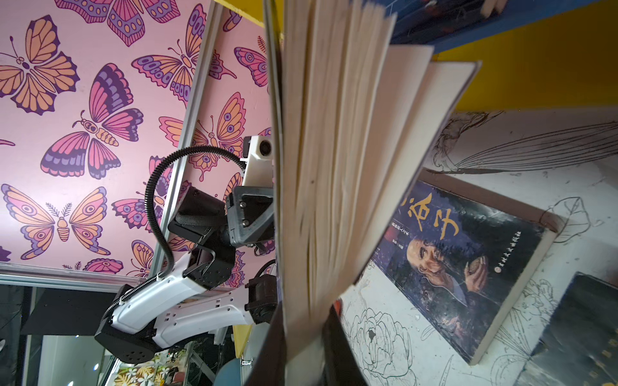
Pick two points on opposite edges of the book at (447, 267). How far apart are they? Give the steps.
Real size ~ 16.1 cm
Opposite edges: (420, 312), (493, 193)
Size in the image = sqrt((493 - 420)**2 + (312 - 193)**2) = 140 px
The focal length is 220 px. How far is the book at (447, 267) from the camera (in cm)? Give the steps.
Distance = focal length * real size / size in the image = 220 * 16.1 / 140 = 25.3 cm
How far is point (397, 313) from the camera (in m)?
0.32
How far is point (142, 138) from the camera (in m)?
0.61
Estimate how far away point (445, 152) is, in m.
0.31
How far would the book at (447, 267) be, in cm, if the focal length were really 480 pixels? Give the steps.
Distance = focal length * real size / size in the image = 480 * 16.1 / 140 = 55.2 cm
